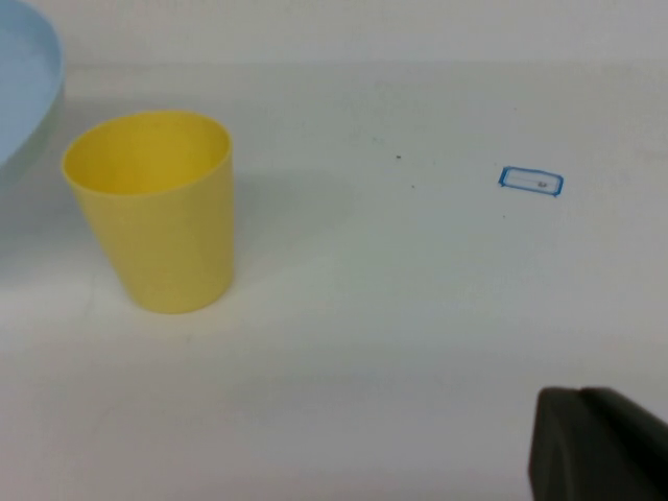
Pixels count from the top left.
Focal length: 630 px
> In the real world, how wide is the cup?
67 mm wide.
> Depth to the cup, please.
That's 269 mm.
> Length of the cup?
Best guess, 102 mm.
